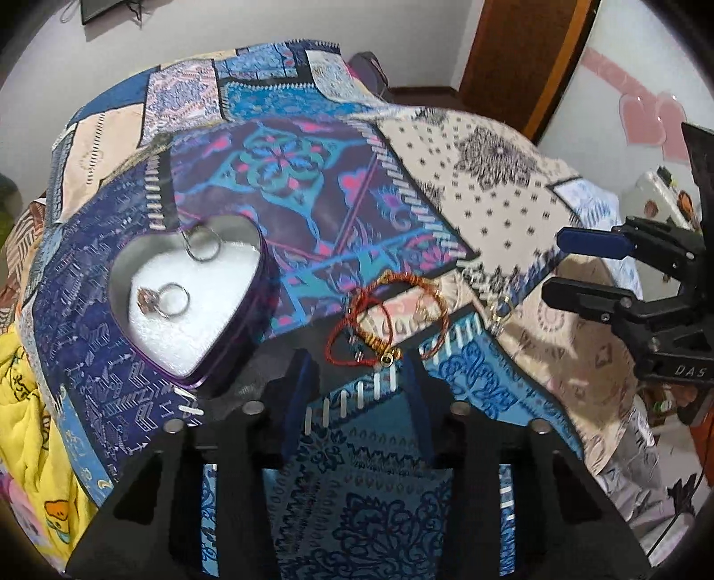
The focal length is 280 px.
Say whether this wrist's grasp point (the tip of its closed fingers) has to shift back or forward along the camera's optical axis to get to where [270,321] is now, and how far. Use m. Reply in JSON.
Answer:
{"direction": "forward", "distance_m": 0.020}

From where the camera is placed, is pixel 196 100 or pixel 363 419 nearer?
pixel 363 419

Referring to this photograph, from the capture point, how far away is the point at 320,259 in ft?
0.586

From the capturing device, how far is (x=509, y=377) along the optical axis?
5.85 inches

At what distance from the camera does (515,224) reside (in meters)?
0.200

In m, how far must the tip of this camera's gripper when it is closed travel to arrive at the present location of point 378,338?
0.023

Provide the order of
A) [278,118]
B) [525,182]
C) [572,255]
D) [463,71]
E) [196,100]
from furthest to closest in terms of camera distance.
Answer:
[463,71] → [196,100] → [278,118] → [525,182] → [572,255]

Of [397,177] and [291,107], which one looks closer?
[397,177]

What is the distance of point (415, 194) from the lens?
227mm

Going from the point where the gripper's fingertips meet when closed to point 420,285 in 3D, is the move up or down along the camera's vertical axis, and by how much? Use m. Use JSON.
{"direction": "up", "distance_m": 0.036}

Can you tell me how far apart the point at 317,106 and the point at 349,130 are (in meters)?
0.298

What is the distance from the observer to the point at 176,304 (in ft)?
0.403

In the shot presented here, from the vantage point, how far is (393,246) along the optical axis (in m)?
0.196

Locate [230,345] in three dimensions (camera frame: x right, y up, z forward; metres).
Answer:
(-0.058, -0.026, 0.114)

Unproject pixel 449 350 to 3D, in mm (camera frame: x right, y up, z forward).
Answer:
(55, -38, 155)

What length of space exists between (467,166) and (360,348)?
0.715ft

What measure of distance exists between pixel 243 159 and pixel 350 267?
129 millimetres

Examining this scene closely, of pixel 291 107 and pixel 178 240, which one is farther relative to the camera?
pixel 291 107

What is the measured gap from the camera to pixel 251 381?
128 millimetres

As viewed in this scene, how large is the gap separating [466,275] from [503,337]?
5.3 centimetres

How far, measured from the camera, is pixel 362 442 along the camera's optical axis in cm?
11.9

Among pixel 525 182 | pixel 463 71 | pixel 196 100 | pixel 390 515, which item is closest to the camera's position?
pixel 390 515

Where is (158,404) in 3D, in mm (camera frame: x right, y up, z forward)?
(-108, -63, 109)

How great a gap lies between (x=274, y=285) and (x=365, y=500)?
0.131 metres

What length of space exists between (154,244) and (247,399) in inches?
4.31

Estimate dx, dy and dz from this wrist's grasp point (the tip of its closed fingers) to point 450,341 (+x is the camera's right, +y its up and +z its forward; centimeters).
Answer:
(5.6, 0.2, 2.8)

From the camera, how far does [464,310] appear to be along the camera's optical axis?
17.4 centimetres
